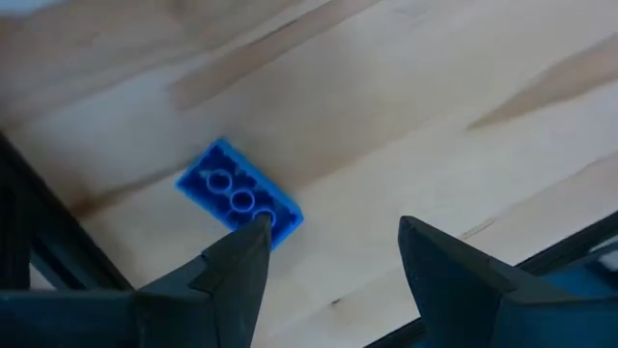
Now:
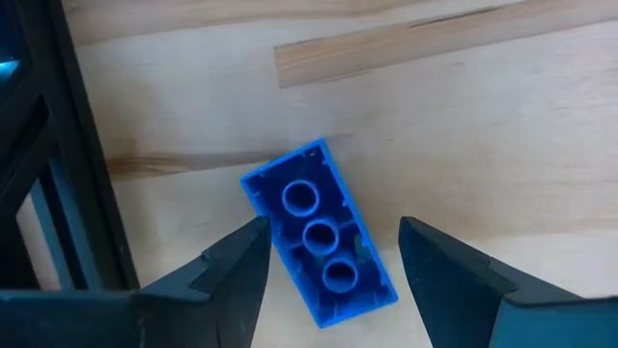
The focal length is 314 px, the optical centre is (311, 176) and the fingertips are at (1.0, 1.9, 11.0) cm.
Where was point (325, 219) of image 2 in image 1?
[241, 189]
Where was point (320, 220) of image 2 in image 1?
[237, 191]
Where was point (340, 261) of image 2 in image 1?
[261, 210]
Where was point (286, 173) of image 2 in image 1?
[203, 169]
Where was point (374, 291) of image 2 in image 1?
[289, 220]
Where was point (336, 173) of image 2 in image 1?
[237, 157]
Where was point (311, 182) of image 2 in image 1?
[222, 169]
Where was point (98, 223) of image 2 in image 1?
[84, 255]
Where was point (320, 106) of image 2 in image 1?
[212, 115]
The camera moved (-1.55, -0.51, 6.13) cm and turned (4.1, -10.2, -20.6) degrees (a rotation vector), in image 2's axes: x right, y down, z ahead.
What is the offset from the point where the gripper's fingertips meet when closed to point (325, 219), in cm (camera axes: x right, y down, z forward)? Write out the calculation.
Same point in image 1: (241, 189)
Lens distortion: small
Corrected for the turn = (241, 189) rotated by (-4.1, 10.2, 20.6) degrees = (293, 195)
Shift in x = 293 − 325 = -32 px
Pixels from centre = 293 − 311 = -18 px
Depth = (focal length × move right − pixels from centre × move ahead) / shift = (314 × (-1.55) − (-18) × 6.13) / (-32) = (-486.7 − (-110.34)) / (-32) = -376.36 / (-32) = 11.8 cm
Right of the camera = (x − centre x) × depth / focal length = (325 − 311) × 11.8 / 314 = 0.5 cm
Down from the camera = (y − centre y) × depth / focal length = (219 − 176) × 11.8 / 314 = 1.6 cm
Offset = (right, down, depth) − fingertips = (0.5, 1.6, 11.8) − (1.0, 1.9, 11.0) = (-0.5, -0.3, 0.8) cm
If I closed now, would that point be between the fingertips? maybe
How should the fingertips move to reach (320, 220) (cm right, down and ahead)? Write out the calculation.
Same point in image 1: (237, 191)
Lens distortion: small
Corrected for the turn = (237, 191) rotated by (-4.1, 10.2, 20.6) degrees = (288, 196)
Shift in x = 288 − 320 = -32 px
Pixels from centre = 288 − 311 = -23 px
Depth = (focal length × move right − pixels from centre × move ahead) / shift = (314 × (-1.55) − (-23) × 6.13) / (-32) = (-486.7 − (-140.99)) / (-32) = -345.71 / (-32) = 10.8 cm
Right of the camera = (x − centre x) × depth / focal length = (320 − 311) × 10.8 / 314 = 0.3 cm
Down from the camera = (y − centre y) × depth / focal length = (220 − 176) × 10.8 / 314 = 1.5 cm
Offset = (right, down, depth) − fingertips = (0.3, 1.5, 10.8) − (1.0, 1.9, 11.0) = (-0.7, -0.4, -0.2) cm
If I closed now, would that point be between the fingertips? yes
